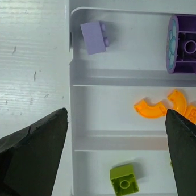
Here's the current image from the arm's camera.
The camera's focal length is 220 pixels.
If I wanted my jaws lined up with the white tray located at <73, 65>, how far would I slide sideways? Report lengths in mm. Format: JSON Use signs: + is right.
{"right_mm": -52}

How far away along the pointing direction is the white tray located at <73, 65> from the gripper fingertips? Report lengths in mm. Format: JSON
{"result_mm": 98}

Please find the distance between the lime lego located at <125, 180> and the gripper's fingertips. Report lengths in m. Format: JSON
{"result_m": 0.173}

